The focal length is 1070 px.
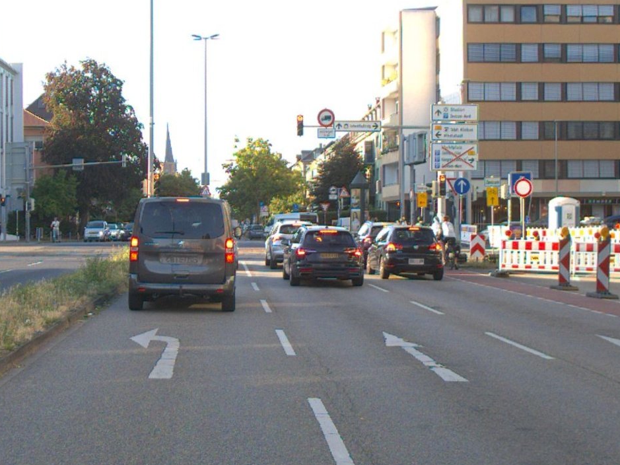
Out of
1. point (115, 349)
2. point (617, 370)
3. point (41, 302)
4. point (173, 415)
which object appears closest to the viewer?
point (173, 415)

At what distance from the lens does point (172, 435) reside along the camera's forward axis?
300 inches

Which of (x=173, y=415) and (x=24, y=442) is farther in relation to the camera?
(x=173, y=415)

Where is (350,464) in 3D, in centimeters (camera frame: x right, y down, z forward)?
(25, 140, 682)

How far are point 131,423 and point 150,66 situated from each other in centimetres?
3571

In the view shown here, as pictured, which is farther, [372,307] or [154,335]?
[372,307]

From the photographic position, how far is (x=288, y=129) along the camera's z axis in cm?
4416

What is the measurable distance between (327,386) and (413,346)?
3722 mm

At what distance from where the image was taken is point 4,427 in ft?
25.5

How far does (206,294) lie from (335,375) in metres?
6.99

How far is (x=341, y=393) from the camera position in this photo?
9590 millimetres

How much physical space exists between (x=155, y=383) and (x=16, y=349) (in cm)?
212

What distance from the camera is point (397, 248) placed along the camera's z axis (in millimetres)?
30043

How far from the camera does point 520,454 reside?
23.9ft

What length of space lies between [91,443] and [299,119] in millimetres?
37095

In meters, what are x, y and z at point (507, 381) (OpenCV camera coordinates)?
(1.91, 1.38, 10.62)

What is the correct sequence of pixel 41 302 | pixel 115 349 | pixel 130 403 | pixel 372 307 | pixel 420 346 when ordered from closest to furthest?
pixel 130 403 < pixel 115 349 < pixel 420 346 < pixel 41 302 < pixel 372 307

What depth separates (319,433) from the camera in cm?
779

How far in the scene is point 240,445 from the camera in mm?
7341

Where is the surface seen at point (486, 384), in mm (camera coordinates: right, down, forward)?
(1669, 1378, 10345)

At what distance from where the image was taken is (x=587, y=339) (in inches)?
579

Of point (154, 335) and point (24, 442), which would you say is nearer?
point (24, 442)

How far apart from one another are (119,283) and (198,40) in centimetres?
5705
